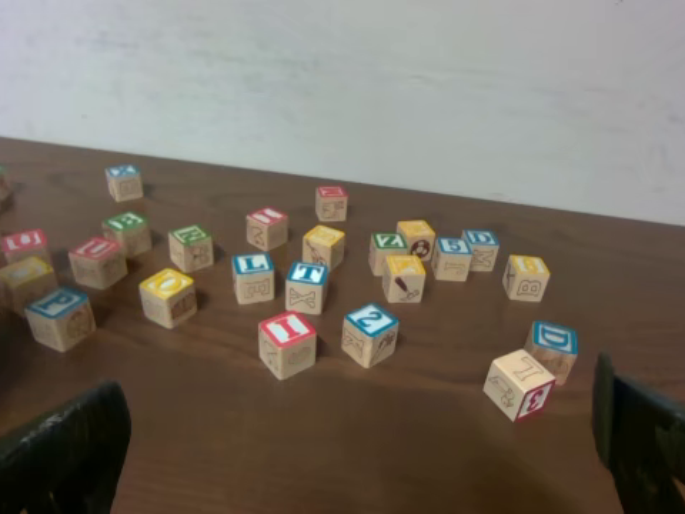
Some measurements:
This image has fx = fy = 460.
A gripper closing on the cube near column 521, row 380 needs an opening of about 0.05 meters.
